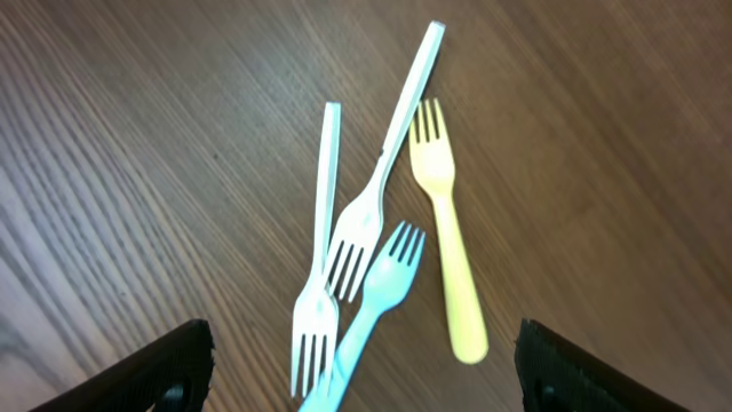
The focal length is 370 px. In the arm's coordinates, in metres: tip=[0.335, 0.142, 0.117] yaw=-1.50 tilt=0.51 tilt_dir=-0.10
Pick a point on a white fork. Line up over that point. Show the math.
White fork: at (316, 304)
Going straight down, the gripper lands at: (344, 272)
Offset right in the picture ≈ -0.016 m
Offset up in the picture ≈ -0.019 m
Picture right, in the arm's axes = (cos(yaw), sin(yaw)) = (cos(-1.50), sin(-1.50)) = (0.071, -0.997)
Picture up, in the arm's axes = (-sin(yaw), cos(yaw)) = (0.997, 0.071)
Move = offset right × picture right + offset up × picture up = -0.016 × (0.071, -0.997) + (-0.019) × (0.997, 0.071) = (-0.020, 0.015) m
New position = tip + move = (0.335, 0.142) + (-0.020, 0.015) = (0.315, 0.157) m
Length of the move = √((-0.020)² + 0.015²) = 0.025 m
Lined up before the move (within 0.02 m)? 0.025 ≥ 0.02, so no
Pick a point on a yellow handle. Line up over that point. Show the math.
Yellow handle: at (469, 333)
Going straight down, the gripper lands at: (344, 272)
Offset right in the picture ≈ 0.077 m
Offset up in the picture ≈ -0.037 m
Picture right, in the arm's axes = (cos(yaw), sin(yaw)) = (cos(-1.50), sin(-1.50)) = (0.071, -0.997)
Picture up, in the arm's axes = (-sin(yaw), cos(yaw)) = (0.997, 0.071)
Move = offset right × picture right + offset up × picture up = 0.077 × (0.071, -0.997) + (-0.037) × (0.997, 0.071) = (-0.031, -0.079) m
New position = tip + move = (0.335, 0.142) + (-0.031, -0.079) = (0.304, 0.063) m
Length of the move = √((-0.031)² + (-0.079)²) = 0.085 m
Lined up before the move (within 0.02 m)? 0.085 ≥ 0.02, so no
